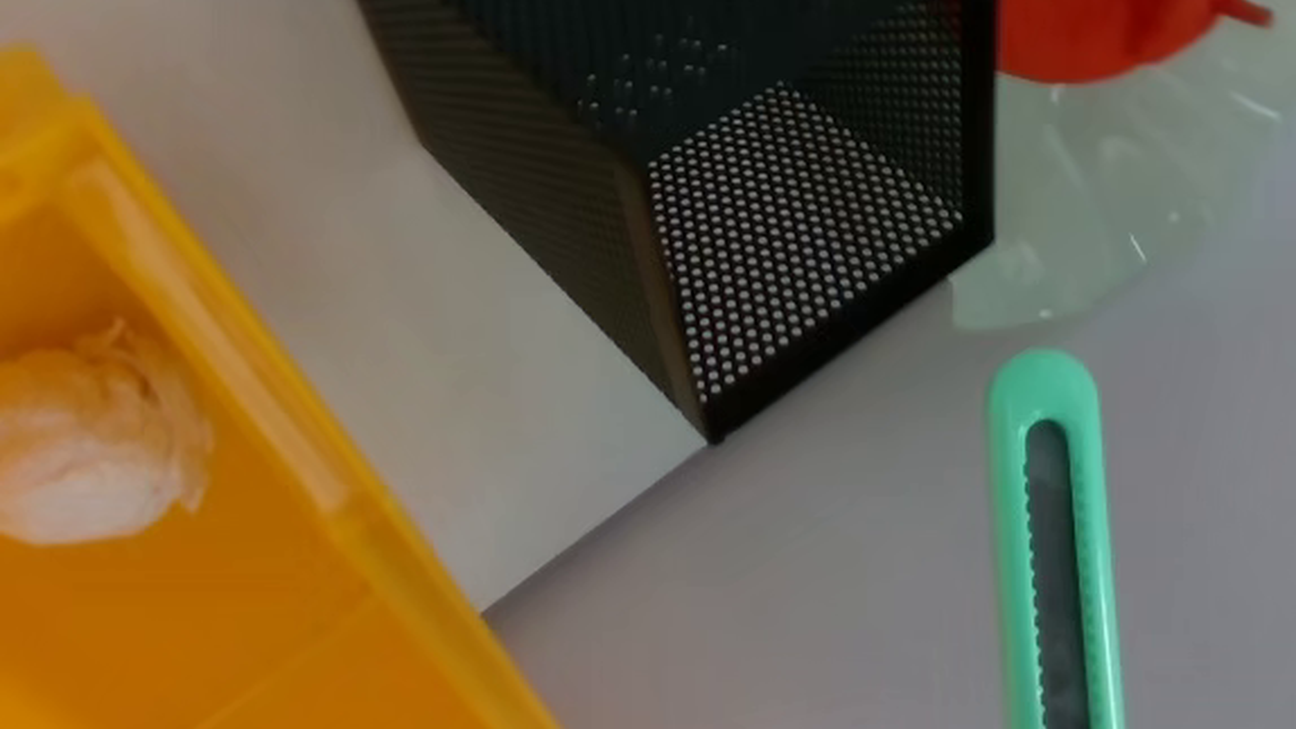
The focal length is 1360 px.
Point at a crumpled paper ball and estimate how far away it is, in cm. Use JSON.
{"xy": [91, 432], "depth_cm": 25.4}
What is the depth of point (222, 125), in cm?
27.3
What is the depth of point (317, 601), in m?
0.364
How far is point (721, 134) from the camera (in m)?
0.290
